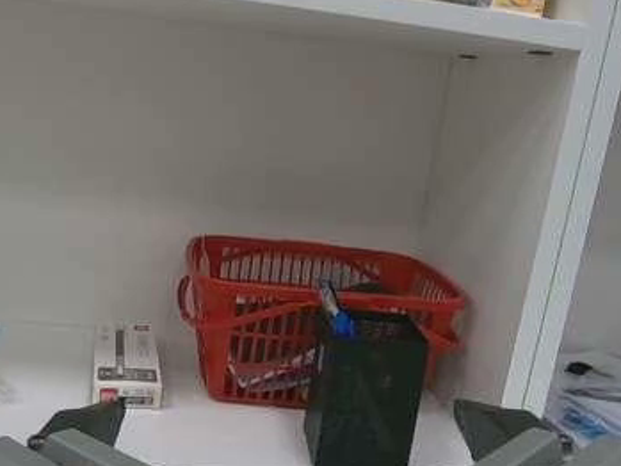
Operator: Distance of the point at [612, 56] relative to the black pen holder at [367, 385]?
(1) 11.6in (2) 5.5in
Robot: 1
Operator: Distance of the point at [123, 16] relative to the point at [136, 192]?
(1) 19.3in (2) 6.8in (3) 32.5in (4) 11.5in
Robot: 2
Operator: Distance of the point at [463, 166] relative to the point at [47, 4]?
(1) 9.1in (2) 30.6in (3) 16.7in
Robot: 3
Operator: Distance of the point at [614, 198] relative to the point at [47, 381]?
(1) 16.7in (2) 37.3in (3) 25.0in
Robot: 3
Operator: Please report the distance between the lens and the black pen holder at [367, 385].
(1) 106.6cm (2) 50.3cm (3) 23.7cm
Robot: 2
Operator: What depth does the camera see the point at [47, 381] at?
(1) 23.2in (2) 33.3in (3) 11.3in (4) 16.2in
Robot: 1
